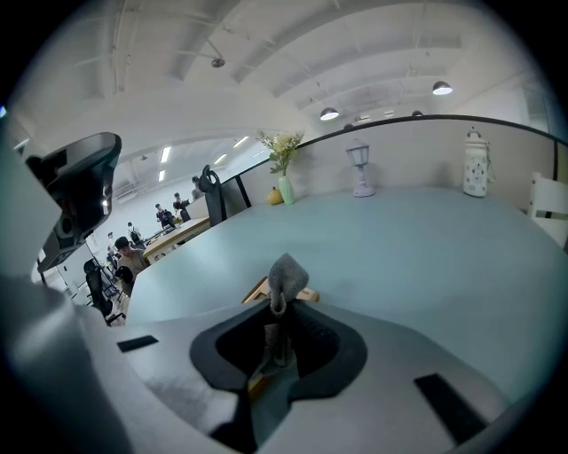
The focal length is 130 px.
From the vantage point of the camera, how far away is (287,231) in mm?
328

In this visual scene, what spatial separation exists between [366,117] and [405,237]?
656.4cm

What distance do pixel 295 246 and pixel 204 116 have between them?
3.126 meters

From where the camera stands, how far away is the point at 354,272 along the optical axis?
0.503ft

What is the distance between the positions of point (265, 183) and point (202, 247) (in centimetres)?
51.2

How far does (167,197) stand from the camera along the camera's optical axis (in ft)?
13.625

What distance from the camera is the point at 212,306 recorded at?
16.6 cm

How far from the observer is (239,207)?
1028 mm

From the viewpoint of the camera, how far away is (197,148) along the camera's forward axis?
11.587 ft

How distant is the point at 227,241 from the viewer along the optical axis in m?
0.397

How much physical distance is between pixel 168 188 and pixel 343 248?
6.373 m

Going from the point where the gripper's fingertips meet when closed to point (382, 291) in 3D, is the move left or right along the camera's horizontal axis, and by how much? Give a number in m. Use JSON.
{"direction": "right", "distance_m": 0.111}

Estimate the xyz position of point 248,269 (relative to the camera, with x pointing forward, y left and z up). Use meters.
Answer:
(0.229, 0.064, -0.069)

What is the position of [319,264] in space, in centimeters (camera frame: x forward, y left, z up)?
(18.8, -5.1, -4.9)

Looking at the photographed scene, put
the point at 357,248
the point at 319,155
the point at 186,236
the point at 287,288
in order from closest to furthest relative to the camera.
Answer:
the point at 287,288 → the point at 357,248 → the point at 319,155 → the point at 186,236

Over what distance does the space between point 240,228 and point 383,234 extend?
443 mm

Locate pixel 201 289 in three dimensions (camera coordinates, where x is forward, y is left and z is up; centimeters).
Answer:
(20.8, 15.1, -10.7)

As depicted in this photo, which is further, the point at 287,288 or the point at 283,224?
the point at 283,224

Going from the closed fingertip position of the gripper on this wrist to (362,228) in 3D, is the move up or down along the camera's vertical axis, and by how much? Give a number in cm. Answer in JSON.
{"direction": "up", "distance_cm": 5.8}

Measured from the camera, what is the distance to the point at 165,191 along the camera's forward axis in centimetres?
407.6

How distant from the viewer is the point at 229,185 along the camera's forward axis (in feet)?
3.207

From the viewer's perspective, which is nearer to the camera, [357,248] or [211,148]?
[357,248]

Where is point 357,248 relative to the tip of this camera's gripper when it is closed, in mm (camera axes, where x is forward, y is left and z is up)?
(84, -119, 25)

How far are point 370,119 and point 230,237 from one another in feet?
21.866

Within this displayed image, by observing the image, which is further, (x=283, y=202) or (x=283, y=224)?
(x=283, y=202)

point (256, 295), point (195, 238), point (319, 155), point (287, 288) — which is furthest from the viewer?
point (195, 238)

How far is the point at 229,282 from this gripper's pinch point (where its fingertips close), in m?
0.139
